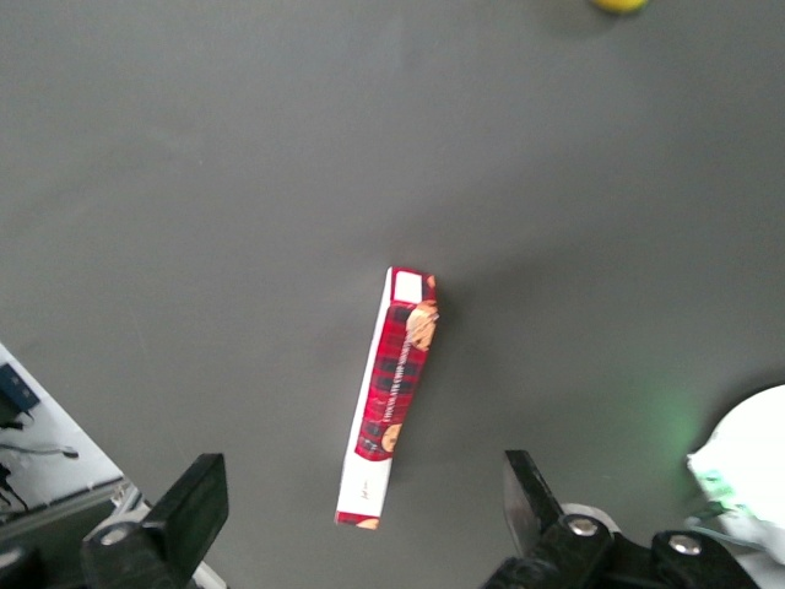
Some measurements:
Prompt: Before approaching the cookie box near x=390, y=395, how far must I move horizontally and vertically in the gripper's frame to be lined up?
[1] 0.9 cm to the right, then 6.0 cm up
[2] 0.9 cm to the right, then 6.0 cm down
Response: 2

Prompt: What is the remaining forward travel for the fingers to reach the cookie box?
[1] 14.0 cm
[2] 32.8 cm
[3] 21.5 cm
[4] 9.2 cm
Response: 3

